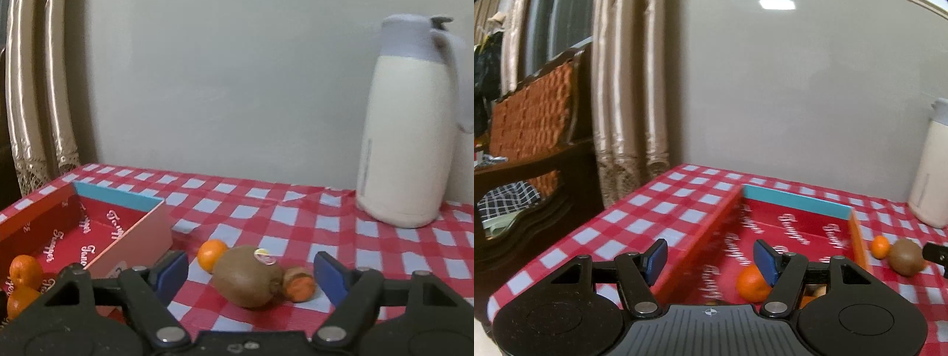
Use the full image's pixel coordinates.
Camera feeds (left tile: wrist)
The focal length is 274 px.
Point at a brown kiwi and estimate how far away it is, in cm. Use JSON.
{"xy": [250, 278], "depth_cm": 20.2}
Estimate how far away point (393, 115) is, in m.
0.28
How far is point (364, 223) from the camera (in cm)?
32.5
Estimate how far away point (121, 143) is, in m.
0.58
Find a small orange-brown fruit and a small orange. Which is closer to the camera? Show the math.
Small orange-brown fruit: at (299, 285), depth ≈ 21.0 cm
Small orange: at (211, 254), depth ≈ 24.2 cm
Depths: 21.0 < 24.2
Answer: small orange-brown fruit
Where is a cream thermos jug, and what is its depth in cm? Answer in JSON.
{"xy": [403, 125], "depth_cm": 27.0}
